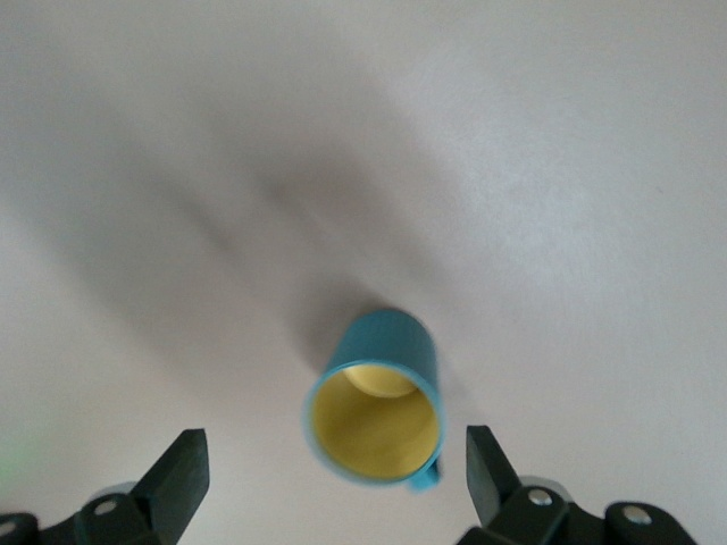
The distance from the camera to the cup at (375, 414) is 31.8 centimetres.
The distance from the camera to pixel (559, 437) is 33.4 centimetres.
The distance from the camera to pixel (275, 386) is 36.1 centimetres.
